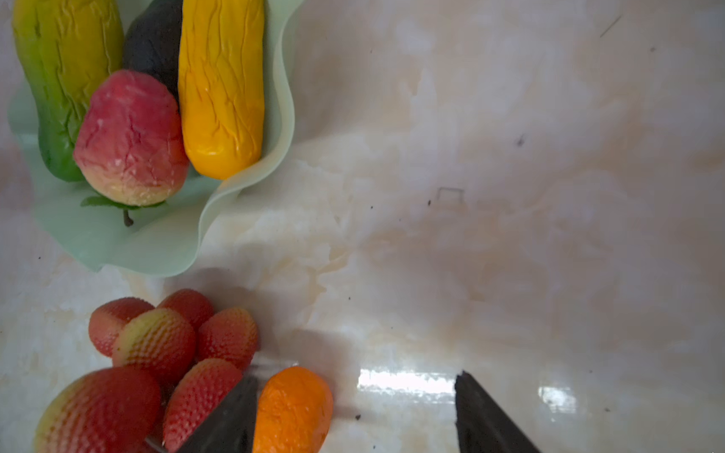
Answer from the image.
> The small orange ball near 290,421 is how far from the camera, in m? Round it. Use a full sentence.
The distance from the camera to the small orange ball near 290,421 is 0.14 meters.
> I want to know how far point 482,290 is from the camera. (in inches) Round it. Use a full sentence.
The estimated depth of point 482,290 from the camera is 6 inches.
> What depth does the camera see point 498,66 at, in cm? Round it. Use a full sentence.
Point 498,66 is at a depth of 15 centimeters.
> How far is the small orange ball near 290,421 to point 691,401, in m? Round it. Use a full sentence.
The distance from the small orange ball near 290,421 to point 691,401 is 0.17 meters.
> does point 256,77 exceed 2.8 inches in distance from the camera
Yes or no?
yes
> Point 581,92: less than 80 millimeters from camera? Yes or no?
no
